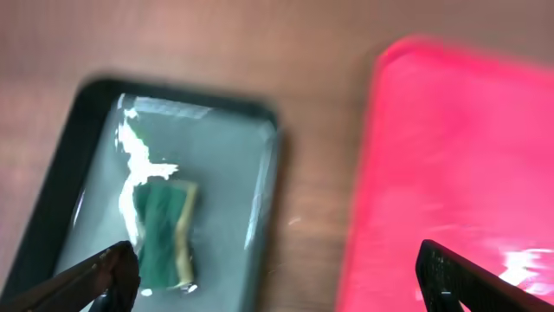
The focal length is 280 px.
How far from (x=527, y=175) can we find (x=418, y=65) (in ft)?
0.55

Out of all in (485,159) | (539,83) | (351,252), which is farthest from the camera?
(539,83)

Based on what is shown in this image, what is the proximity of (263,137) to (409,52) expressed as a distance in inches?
7.78

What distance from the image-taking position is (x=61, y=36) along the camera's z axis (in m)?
0.31

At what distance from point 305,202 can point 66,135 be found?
22.2 centimetres

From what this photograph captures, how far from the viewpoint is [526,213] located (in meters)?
0.29

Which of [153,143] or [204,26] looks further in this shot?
[204,26]

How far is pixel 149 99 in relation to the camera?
285 mm

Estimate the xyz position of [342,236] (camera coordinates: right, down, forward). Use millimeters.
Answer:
(63, 77, 273)

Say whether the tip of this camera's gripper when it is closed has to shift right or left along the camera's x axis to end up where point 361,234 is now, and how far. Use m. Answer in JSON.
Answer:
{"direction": "right", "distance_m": 0.082}

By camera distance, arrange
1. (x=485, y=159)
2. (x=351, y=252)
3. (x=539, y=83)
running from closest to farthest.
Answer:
(x=351, y=252) → (x=485, y=159) → (x=539, y=83)

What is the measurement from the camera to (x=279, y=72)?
313 mm

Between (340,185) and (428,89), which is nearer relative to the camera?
(340,185)

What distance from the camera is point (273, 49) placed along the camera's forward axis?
0.32 meters

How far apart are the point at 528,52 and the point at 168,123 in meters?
0.43

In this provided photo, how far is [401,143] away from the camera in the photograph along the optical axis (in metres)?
0.30

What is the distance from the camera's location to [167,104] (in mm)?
289

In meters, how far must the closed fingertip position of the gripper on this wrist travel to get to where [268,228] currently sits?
0.18

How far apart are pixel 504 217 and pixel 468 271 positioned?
287 mm

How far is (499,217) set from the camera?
0.29 m

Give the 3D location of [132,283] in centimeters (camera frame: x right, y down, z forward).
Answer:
(-4.9, 4.3, 9.4)

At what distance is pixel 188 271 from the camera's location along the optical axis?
23.3cm

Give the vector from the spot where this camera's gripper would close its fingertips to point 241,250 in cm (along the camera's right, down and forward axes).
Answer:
(-3.3, 5.3, 16.6)

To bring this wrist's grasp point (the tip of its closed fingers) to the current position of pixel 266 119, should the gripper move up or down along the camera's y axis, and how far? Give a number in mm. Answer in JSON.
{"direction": "up", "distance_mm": 72}

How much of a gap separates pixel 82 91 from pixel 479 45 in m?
0.44

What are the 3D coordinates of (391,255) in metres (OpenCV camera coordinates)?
(0.110, 0.095, 0.270)
